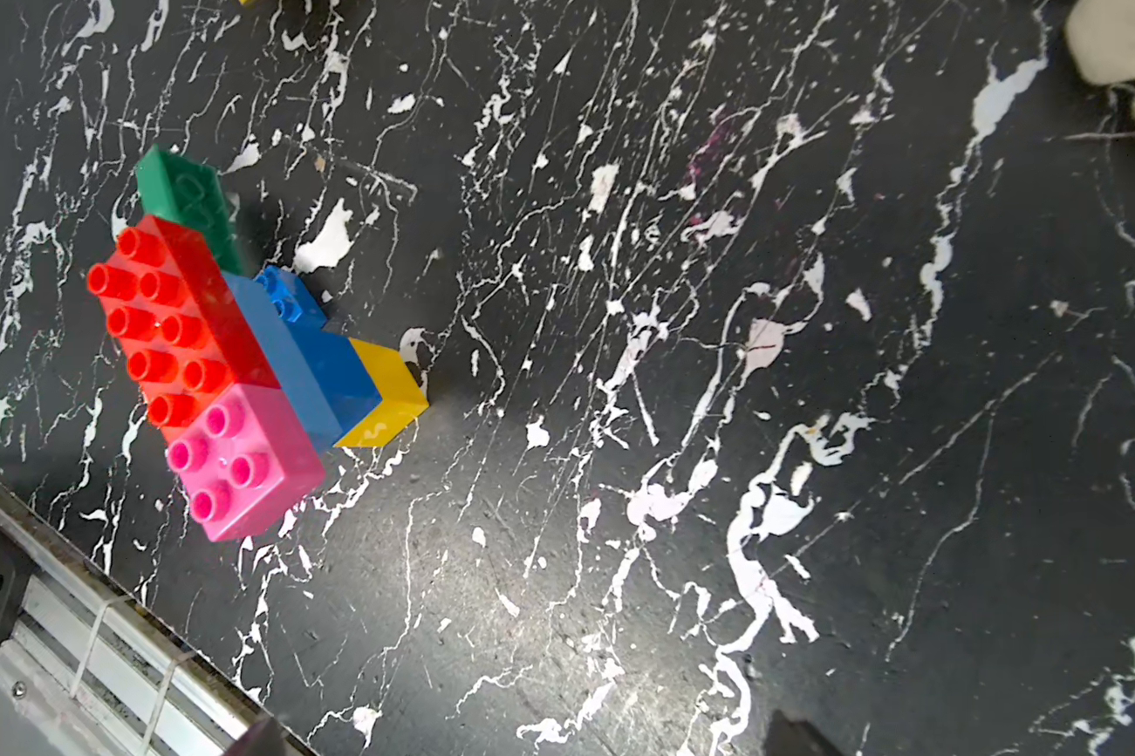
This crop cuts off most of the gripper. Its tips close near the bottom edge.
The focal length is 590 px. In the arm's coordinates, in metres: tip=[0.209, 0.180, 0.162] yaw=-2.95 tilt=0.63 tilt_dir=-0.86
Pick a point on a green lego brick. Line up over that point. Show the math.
Green lego brick: at (181, 192)
Going straight down, the gripper lands at: (665, 576)
Offset right in the picture ≈ -0.217 m
Offset up in the picture ≈ 0.161 m
Picture right, in the arm's axes = (cos(yaw), sin(yaw)) = (cos(-2.95), sin(-2.95)) = (-0.982, -0.190)
Picture up, in the arm's axes = (-sin(yaw), cos(yaw)) = (0.190, -0.982)
Move = offset right × picture right + offset up × picture up = -0.217 × (-0.982, -0.190) + 0.161 × (0.190, -0.982) = (0.244, -0.117) m
New position = tip + move = (0.209, 0.180) + (0.244, -0.117) = (0.453, 0.063) m
Length of the move = √(0.244² + (-0.117)²) = 0.271 m
Lined up before the move (within 0.02 m)? 0.271 ≥ 0.02, so no
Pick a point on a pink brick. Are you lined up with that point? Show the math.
Pink brick: at (245, 460)
Going straight down, the gripper lands at: (665, 576)
Offset right in the picture ≈ -0.103 m
Offset up in the picture ≈ 0.043 m
Picture right, in the arm's axes = (cos(yaw), sin(yaw)) = (cos(-2.95), sin(-2.95)) = (-0.982, -0.190)
Picture up, in the arm's axes = (-sin(yaw), cos(yaw)) = (0.190, -0.982)
Move = offset right × picture right + offset up × picture up = -0.103 × (-0.982, -0.190) + 0.043 × (0.190, -0.982) = (0.109, -0.023) m
New position = tip + move = (0.209, 0.180) + (0.109, -0.023) = (0.318, 0.157) m
Length of the move = √(0.109² + (-0.023)²) = 0.111 m
Lined up (within 0.02 m)? 0.111 ≥ 0.02, so no
